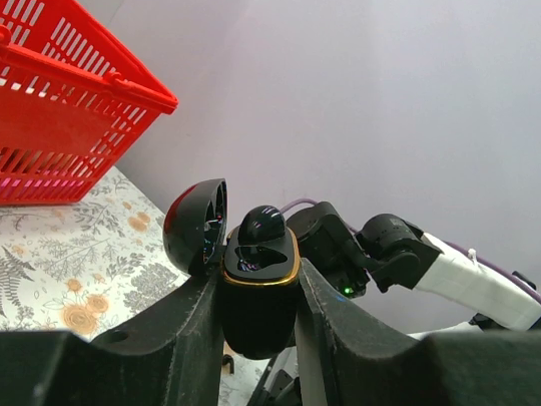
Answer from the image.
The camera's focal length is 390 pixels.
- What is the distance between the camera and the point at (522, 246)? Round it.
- 28 inches
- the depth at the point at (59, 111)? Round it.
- 18 inches
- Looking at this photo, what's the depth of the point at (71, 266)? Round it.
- 21 inches
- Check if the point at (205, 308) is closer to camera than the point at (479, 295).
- yes
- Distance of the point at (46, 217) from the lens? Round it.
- 23 inches
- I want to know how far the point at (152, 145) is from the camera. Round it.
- 34 inches
